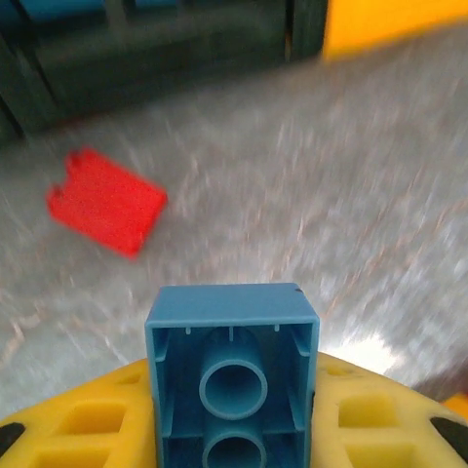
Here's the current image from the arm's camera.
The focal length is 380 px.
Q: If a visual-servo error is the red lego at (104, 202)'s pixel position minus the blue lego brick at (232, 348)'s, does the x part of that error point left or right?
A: Left.
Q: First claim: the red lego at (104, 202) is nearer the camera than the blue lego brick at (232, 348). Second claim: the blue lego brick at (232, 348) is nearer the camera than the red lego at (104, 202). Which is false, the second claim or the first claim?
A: The first claim.
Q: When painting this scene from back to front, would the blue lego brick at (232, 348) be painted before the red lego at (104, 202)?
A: No.
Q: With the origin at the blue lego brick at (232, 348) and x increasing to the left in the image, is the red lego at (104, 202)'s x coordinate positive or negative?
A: Positive.
